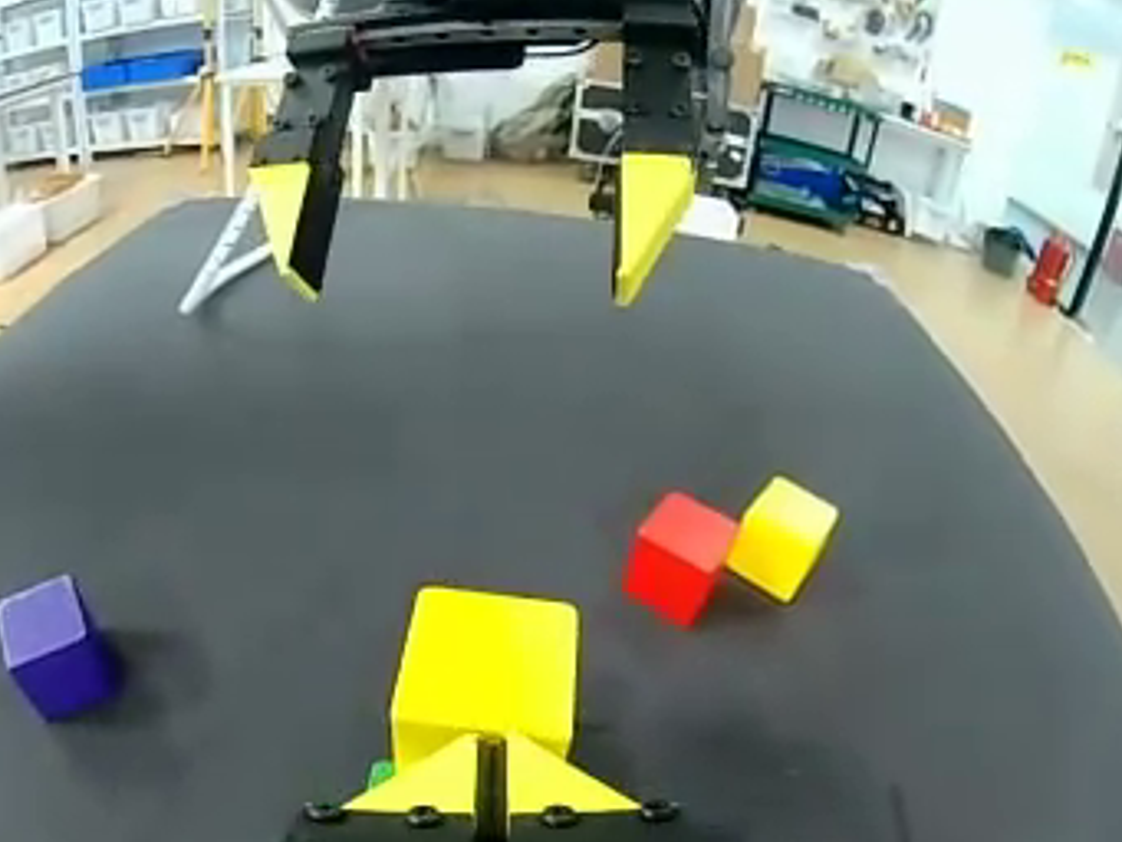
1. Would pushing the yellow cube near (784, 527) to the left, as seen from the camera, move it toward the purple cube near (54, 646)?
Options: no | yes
yes
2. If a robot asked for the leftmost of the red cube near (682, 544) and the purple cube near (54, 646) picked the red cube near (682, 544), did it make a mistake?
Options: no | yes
yes
